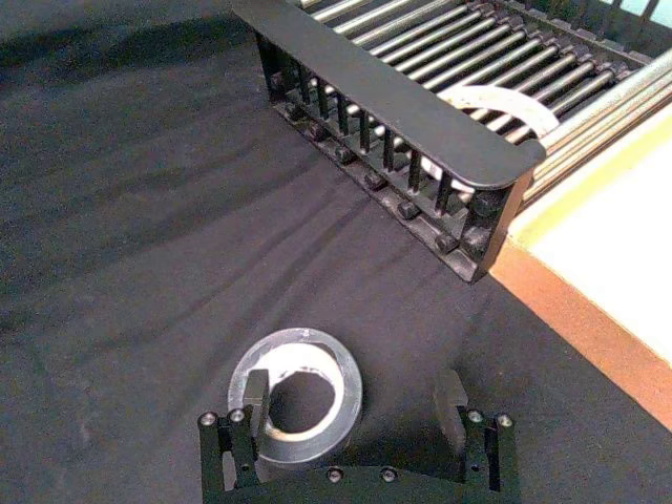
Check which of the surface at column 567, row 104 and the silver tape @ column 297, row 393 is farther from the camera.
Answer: surface at column 567, row 104
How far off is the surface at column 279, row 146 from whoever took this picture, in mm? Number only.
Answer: 306
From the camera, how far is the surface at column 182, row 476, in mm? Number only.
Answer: 187
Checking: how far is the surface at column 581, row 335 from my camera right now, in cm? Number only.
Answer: 19.4
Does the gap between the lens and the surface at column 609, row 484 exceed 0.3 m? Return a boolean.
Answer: false
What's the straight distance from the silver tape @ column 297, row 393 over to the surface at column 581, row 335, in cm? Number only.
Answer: 13.9
